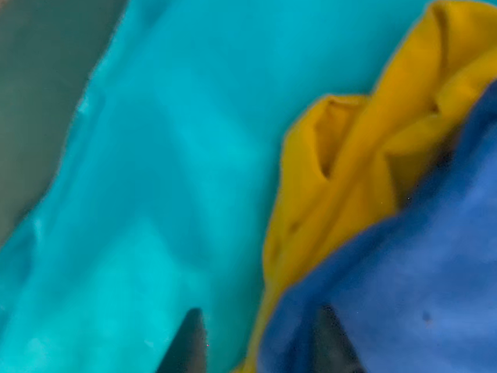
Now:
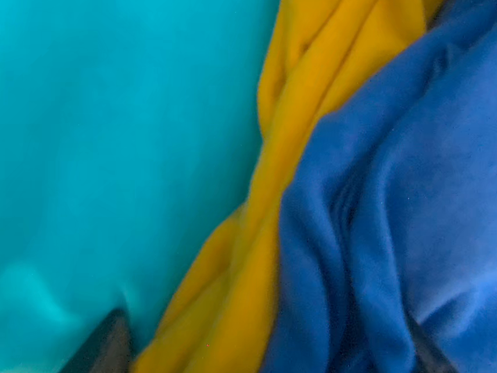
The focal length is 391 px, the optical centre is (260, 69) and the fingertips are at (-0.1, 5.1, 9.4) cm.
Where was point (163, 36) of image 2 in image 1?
[205, 211]
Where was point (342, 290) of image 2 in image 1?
out of view
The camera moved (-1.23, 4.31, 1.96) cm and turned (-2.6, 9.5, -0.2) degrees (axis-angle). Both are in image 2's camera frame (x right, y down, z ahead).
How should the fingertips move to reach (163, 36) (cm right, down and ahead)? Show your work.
Match in image 1: (205, 211)
Lens distortion: small, but non-square pixels can throw off triangulation
Estimated depth ≈ 9.8 cm
Right of the camera = (x − centre x) × depth / focal length = (163 − 260) × 9.8 / 391 = -2.4 cm
Down from the camera = (y − centre y) × depth / focal length = (36 − 69) × 9.8 / 391 = -0.8 cm
From the fingertips = (right, down, depth) − fingertips = (-2.4, -0.8, 9.8) − (-0.1, 5.1, 9.4) = (-2.3, -5.9, 0.4) cm
Between the fingers? no
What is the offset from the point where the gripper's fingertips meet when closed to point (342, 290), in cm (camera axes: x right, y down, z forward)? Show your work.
Match in image 1: out of view, so can't triangulate
Estimated depth ≈ 8.2 cm
Right of the camera ≈ 1.7 cm
Down from the camera ≈ 4.3 cm
From the fingertips = (right, down, depth) − fingertips = (1.7, 4.3, 8.2) − (-0.1, 5.1, 9.4) = (1.8, -0.8, -1.2) cm
Between the fingers? maybe
